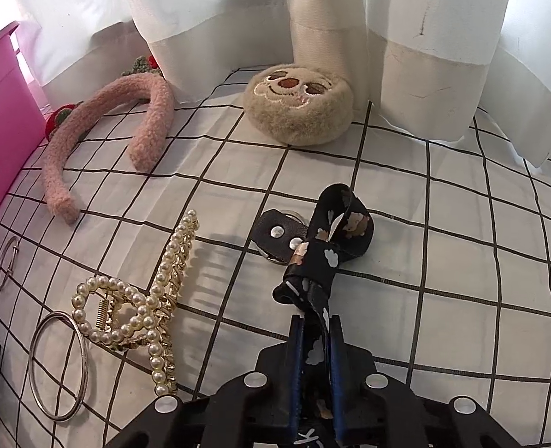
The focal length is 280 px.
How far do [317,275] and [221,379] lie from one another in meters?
0.066

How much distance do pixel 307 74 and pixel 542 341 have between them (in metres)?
0.216

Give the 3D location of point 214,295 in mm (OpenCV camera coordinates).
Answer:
(-31, 35, 137)

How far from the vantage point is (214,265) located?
0.146 m

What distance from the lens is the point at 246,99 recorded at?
176 mm

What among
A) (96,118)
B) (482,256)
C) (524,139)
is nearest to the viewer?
(482,256)

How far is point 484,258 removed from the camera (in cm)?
12.7

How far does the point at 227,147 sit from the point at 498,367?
0.701ft

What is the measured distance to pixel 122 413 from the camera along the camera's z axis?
0.108m

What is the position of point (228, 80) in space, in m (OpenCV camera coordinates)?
(-0.050, -0.141, 0.251)

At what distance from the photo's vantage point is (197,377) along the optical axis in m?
0.116

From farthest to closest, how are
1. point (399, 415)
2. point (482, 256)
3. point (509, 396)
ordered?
point (482, 256) → point (509, 396) → point (399, 415)

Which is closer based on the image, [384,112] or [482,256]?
[482,256]

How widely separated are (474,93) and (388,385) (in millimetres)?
181

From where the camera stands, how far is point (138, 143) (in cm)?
17.8

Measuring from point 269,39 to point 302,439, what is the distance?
30.6 cm

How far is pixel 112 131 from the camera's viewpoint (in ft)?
0.788

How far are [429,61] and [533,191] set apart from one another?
0.126 metres

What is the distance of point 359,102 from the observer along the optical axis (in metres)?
0.192

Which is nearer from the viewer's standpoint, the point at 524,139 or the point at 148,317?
the point at 148,317

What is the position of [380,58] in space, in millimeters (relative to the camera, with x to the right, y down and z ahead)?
(63, -112, 154)

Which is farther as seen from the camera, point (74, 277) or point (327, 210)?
point (74, 277)

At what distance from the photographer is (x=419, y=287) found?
0.410 feet
